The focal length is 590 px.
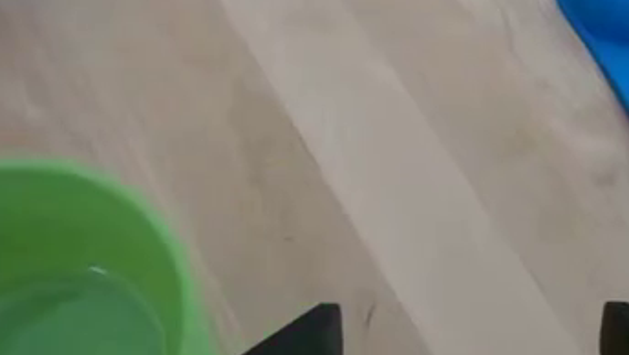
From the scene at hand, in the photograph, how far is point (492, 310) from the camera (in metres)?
0.187

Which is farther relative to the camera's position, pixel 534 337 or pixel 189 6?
pixel 189 6

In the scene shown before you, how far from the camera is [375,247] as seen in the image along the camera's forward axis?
0.195 m

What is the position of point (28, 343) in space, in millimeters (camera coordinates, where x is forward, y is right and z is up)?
(173, -77, -46)

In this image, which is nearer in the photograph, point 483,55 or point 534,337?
point 534,337

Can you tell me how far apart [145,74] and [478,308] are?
0.141m

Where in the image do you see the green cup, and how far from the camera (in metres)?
(10,332), 0.174 metres

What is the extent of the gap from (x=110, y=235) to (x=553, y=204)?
148 millimetres

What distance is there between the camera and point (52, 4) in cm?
23.4

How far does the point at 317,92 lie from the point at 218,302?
0.087 m

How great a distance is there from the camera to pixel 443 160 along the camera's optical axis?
215mm

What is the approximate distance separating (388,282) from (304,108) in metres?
0.072

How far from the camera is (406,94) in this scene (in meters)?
0.229

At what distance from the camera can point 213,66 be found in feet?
0.744

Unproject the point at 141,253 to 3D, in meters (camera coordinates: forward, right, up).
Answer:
(0.157, -0.043, -0.019)

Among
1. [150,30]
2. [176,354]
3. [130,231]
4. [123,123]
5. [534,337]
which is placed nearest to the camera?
[176,354]

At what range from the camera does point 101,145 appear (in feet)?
0.679

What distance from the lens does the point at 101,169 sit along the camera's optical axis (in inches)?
7.96
